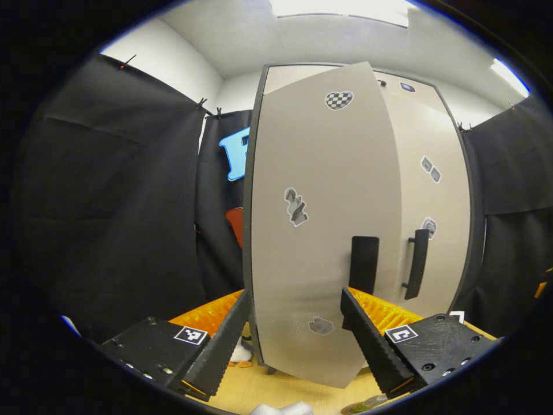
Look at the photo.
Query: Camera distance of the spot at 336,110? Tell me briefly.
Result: Looks like 9.4 in.
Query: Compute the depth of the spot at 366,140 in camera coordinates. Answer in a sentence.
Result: It's roughly 8.5 in from the lens.
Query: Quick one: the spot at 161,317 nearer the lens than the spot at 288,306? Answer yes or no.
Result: no
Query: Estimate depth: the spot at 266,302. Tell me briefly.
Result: 11.3 in, roughly.
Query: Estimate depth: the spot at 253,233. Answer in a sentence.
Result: It's about 12.3 in away.
